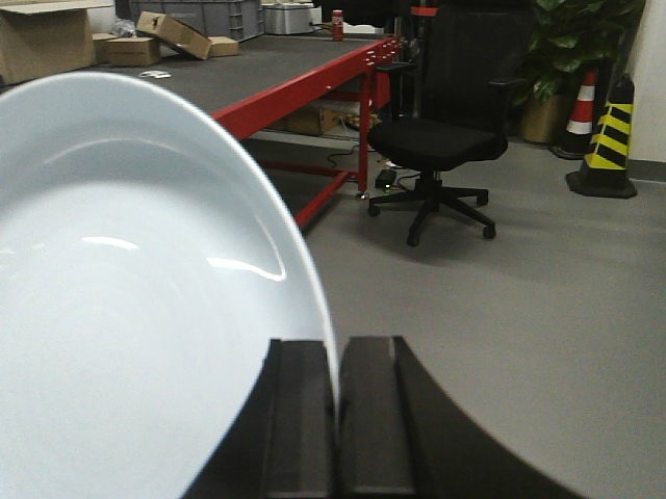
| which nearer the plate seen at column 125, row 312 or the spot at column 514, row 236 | the plate seen at column 125, row 312 |
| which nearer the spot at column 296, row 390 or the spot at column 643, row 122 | the spot at column 296, row 390 |
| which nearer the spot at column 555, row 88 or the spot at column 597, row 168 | the spot at column 597, row 168 |
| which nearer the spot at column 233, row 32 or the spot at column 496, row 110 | the spot at column 496, row 110 |
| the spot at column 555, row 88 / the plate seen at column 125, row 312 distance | 3.43 metres |
